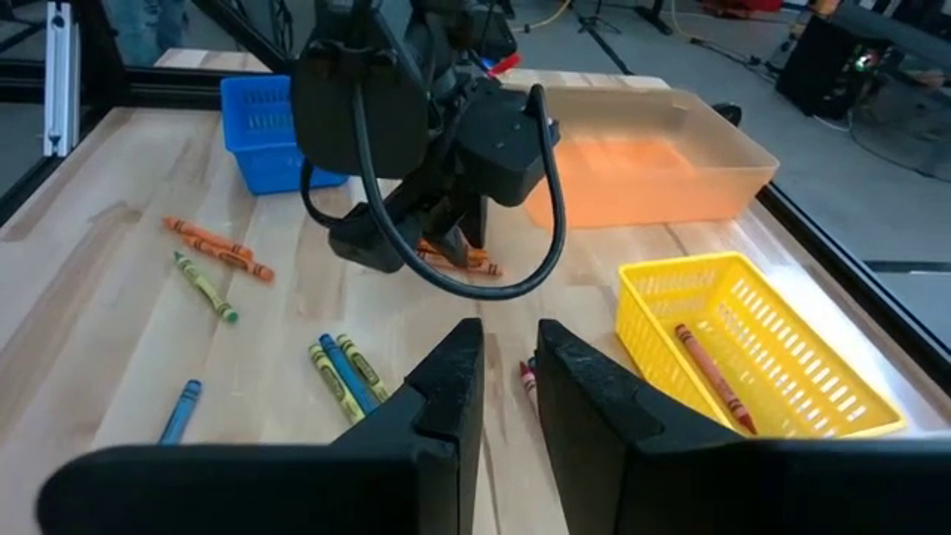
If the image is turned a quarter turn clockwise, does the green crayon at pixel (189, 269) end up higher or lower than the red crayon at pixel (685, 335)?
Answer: higher
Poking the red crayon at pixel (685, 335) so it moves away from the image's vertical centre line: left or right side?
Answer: left
